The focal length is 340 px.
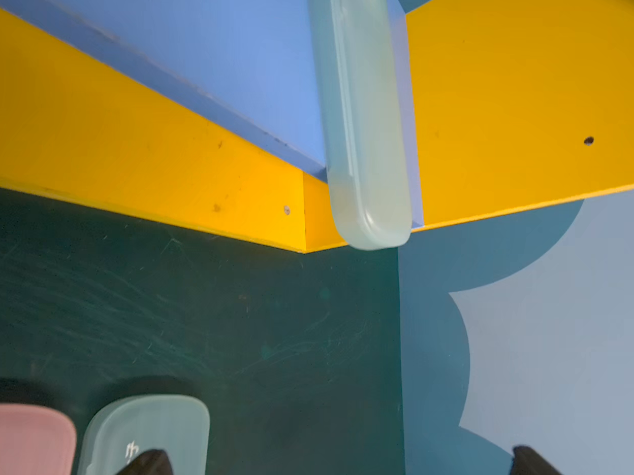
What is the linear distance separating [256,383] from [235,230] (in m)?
0.131

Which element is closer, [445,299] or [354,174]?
[354,174]

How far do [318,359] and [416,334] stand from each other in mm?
304

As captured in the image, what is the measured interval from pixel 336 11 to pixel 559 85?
0.188 meters

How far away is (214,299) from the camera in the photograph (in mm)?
288

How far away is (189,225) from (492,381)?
0.525m

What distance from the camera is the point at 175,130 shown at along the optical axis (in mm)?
269

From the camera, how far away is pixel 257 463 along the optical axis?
0.297 m

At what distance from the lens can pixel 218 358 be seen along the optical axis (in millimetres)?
281

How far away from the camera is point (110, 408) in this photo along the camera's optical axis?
20.9 cm

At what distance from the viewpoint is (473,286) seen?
58.3cm

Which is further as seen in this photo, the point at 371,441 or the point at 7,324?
the point at 371,441

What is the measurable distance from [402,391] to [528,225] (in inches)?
13.96

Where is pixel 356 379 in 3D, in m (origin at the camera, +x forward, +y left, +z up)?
(0.449, -0.055, -0.182)

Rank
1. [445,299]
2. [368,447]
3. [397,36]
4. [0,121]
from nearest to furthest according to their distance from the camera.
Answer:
1. [0,121]
2. [397,36]
3. [368,447]
4. [445,299]

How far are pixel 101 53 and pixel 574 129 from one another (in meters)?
0.287

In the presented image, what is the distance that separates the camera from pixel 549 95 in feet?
0.836

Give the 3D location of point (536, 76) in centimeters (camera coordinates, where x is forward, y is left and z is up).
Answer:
(26.3, -17.2, 11.6)

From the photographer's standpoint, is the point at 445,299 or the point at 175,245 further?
the point at 445,299

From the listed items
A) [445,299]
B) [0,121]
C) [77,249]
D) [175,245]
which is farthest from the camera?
[445,299]

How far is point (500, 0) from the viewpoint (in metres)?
0.286

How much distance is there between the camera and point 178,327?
0.848ft

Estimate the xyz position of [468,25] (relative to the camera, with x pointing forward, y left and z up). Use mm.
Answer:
(301, -133, 172)
